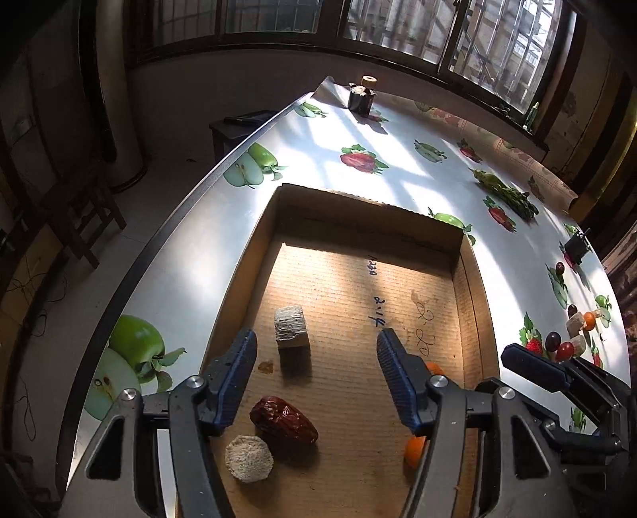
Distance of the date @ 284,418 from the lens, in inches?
Estimated at 4.8 in.
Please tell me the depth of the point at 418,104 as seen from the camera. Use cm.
The depth is 49.5 cm.
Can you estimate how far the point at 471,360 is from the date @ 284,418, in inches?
Just about 6.4 in.
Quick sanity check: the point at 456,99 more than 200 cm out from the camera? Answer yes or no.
No
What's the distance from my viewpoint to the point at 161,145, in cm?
That's 136.3 cm.
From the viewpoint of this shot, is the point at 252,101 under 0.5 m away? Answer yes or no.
No
